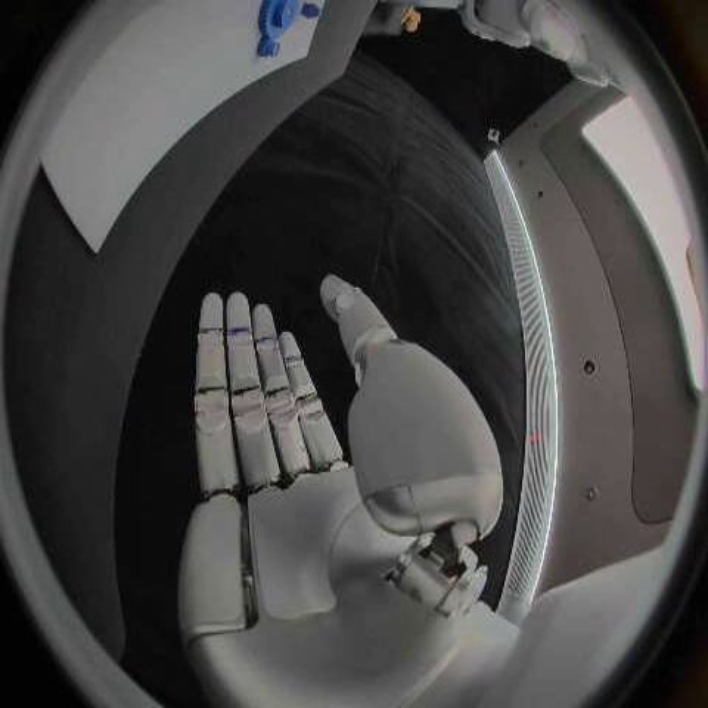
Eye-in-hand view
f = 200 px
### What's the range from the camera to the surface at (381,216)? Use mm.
799

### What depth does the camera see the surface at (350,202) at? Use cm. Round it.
74

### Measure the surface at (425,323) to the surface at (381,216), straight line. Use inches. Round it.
17

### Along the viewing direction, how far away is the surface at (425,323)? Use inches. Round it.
31

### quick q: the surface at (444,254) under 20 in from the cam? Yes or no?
No.

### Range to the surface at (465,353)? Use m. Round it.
0.89

